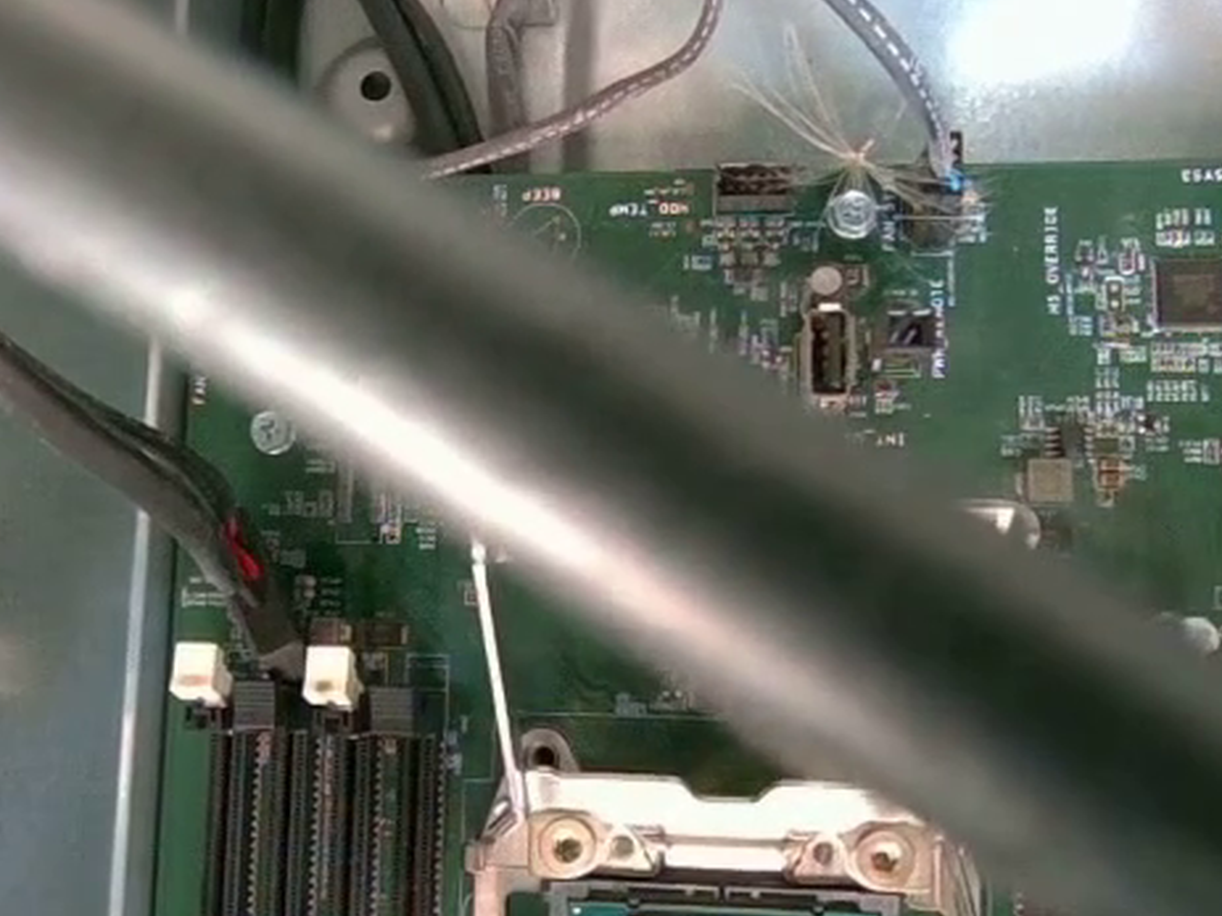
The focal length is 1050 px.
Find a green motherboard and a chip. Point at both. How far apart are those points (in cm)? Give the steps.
Green motherboard: pixel (1136, 352), depth ≈ 15.9 cm
Chip: pixel (1194, 286), depth ≈ 15.9 cm
Gap in the image plane ≈ 1.4 cm
Depth gap = 15.9 − 15.9 = 0.0 cm
Distance = √(gap in the image plane² + depth gap²) = √(1.4² + 0.0²) = 1.4 cm
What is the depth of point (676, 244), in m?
0.169
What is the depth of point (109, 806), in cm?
15.8
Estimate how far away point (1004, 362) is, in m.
0.161
